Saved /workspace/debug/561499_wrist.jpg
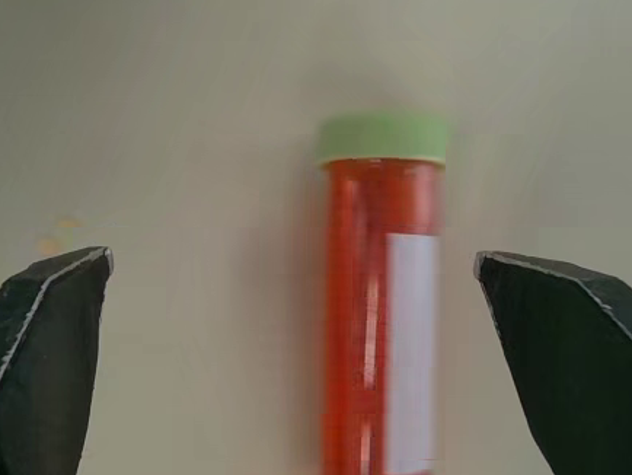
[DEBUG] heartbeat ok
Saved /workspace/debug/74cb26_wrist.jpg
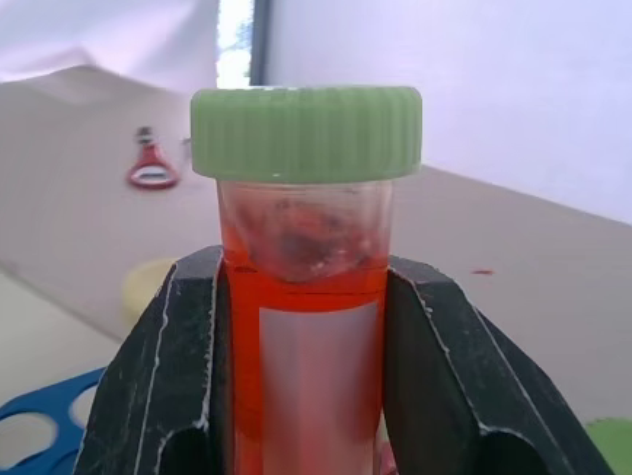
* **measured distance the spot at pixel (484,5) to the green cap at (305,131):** 0.820 m
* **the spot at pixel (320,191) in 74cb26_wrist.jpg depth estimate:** 0.076 m
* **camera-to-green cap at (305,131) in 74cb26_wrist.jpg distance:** 0.072 m
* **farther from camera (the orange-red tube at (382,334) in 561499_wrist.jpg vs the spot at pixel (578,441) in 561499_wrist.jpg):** the orange-red tube at (382,334) in 561499_wrist.jpg
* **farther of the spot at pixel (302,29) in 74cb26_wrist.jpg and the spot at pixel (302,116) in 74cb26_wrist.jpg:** the spot at pixel (302,29) in 74cb26_wrist.jpg
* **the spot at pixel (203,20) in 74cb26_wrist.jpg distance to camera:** 0.953 m
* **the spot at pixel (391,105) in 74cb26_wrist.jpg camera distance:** 0.075 m
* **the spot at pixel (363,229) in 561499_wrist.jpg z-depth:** 0.156 m
